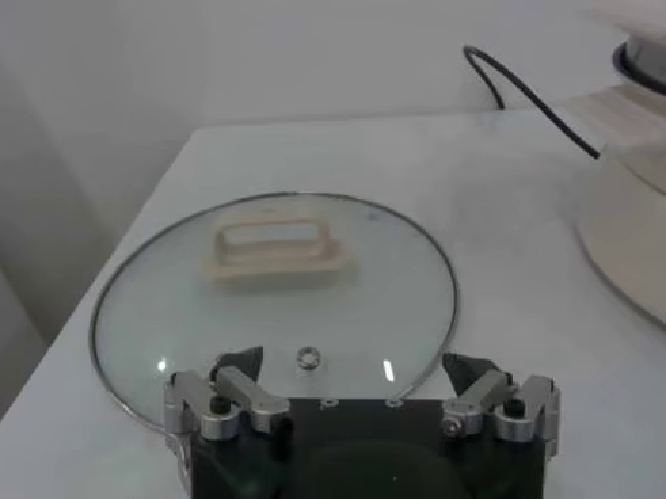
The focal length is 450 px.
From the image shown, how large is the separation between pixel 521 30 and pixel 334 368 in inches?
21.14

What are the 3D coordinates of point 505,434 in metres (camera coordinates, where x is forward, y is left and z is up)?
(0.145, -0.056, -0.060)

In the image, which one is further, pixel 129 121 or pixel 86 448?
pixel 129 121

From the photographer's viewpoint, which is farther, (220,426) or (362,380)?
(362,380)

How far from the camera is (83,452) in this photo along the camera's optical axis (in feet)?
0.805

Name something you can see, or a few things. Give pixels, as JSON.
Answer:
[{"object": "round glass lid", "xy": [274, 292]}]

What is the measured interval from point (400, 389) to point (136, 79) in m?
0.547

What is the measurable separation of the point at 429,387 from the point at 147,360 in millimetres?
182

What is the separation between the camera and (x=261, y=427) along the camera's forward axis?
14.5 cm

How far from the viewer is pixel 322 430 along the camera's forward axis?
14.4 centimetres

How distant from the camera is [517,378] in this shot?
0.272 m

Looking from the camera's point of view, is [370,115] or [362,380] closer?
[362,380]

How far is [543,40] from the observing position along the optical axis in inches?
23.48

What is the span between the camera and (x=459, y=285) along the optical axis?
0.337 m

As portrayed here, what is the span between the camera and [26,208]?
0.698 meters

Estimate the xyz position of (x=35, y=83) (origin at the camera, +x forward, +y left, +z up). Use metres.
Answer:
(0.589, 0.397, 0.222)

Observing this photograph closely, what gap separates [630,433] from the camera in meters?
0.241

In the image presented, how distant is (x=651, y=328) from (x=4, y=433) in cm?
41.4
